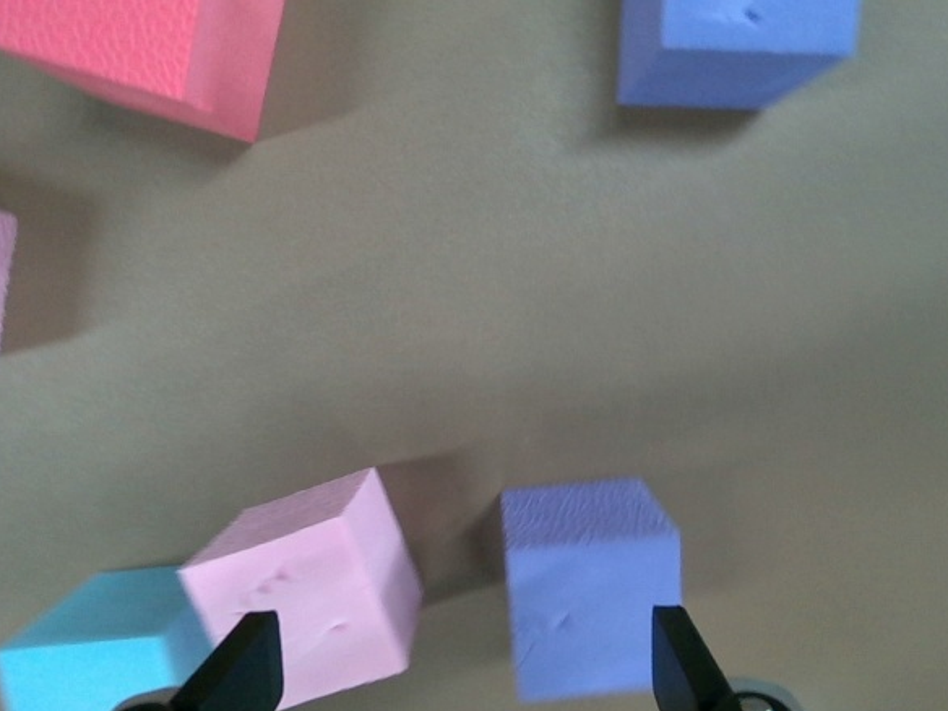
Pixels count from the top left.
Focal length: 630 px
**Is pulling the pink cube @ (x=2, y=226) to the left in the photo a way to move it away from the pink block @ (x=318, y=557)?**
Yes.

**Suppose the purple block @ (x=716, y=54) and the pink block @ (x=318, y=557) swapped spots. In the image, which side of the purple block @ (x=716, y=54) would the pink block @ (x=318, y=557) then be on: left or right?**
Right.

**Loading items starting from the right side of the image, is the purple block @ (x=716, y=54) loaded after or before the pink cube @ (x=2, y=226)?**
Before.

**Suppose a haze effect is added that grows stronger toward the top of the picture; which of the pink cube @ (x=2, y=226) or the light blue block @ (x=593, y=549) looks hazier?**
The pink cube.

